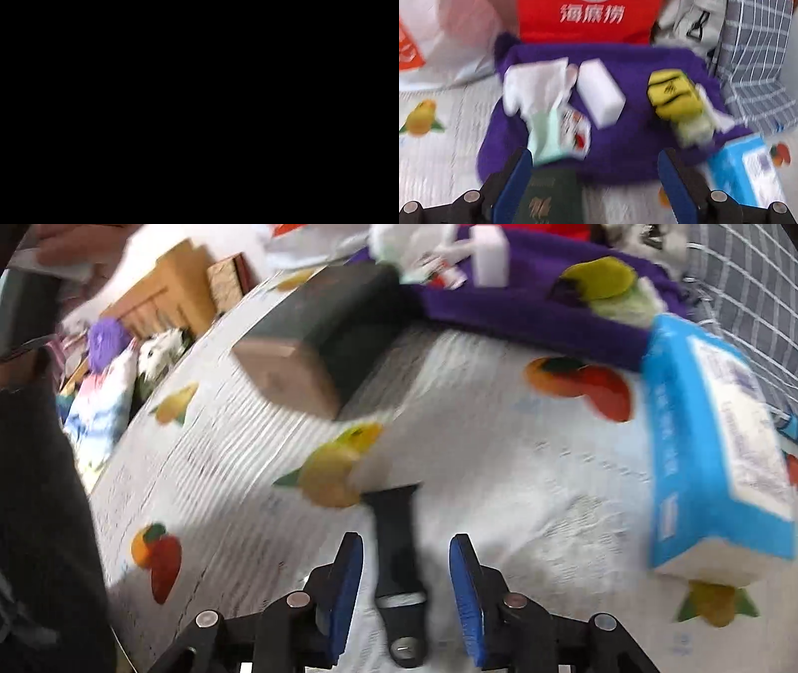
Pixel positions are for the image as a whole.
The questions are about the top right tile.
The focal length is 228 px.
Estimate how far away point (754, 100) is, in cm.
38.5
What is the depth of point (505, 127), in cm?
25.2
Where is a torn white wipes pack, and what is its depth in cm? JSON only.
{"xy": [544, 109], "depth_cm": 26.0}
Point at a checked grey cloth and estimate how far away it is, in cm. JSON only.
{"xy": [757, 43], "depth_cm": 36.0}
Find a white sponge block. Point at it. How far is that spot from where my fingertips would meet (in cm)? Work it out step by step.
Where the fingertips would meet: pixel (594, 152), depth: about 13.1 cm
White sponge block: pixel (601, 94), depth: about 28.6 cm
Ahead = object depth - fingertip depth = 28.6 - 13.1 = 15.5 cm
Right of the fingertips: about 0.8 cm
Down from the fingertips: about -3.2 cm
Distance = sqrt(ahead^2 + right^2 + down^2) = sqrt(15.5^2 + 0.8^2 + (-3.2)^2) = 15.8 cm
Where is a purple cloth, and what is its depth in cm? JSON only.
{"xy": [618, 143], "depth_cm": 30.1}
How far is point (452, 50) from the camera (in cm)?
24.7
